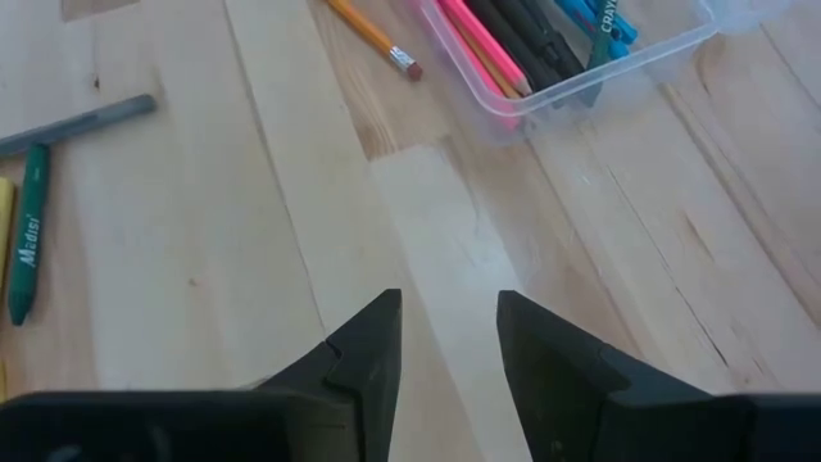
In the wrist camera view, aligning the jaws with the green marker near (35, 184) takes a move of 19.1 cm left and 0.9 cm up.
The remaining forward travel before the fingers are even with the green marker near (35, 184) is 9.7 cm.
